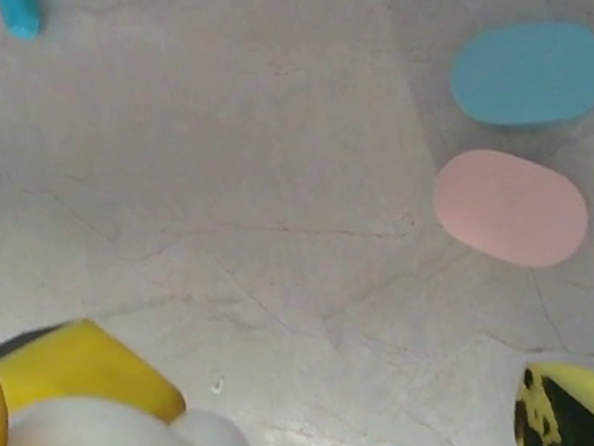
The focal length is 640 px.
[request] Does the pale blue pebble case at (530, 75) have to be pushed rightward to align with the gripper, assuming the gripper remains in place? Yes or no?
[reply] No.
[request] If we drive the gripper forward 0.07 m, do the fingertips stop short of the point where they'd be even with the pale blue pebble case at (530, 75)? Yes or no?
[reply] Yes.
